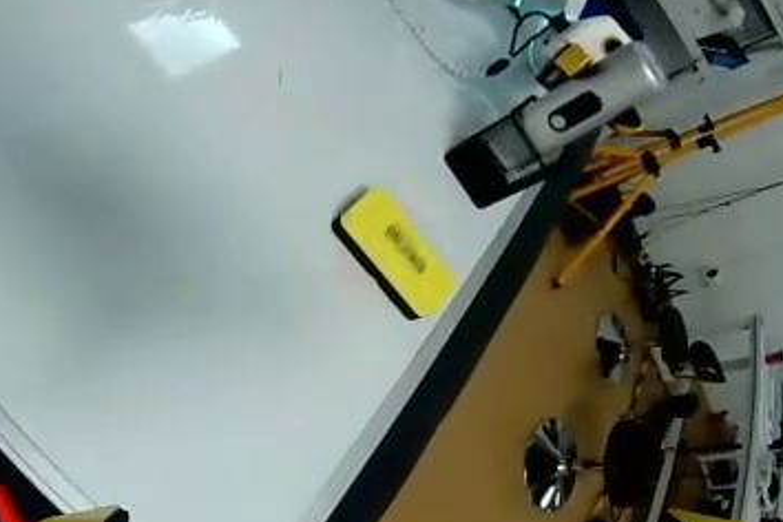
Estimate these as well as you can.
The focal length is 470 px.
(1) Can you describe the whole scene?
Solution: The camera looks down at an angle on a shiny white tabletop with a dark edge, where a light is reflected in the surface. A few objects sit near the edge of the table. Beyond it is a tan floor with orange stand legs and round, shiny metal bases, next to a pale wall.
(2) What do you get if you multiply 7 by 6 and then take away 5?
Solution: You get 37.
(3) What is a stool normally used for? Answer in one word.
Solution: Sitting
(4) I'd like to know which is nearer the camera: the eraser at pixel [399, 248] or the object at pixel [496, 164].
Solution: The eraser.
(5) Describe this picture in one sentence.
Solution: A tilted view of a glossy white table with a few items on it, in a room with a tan floor and some stools.
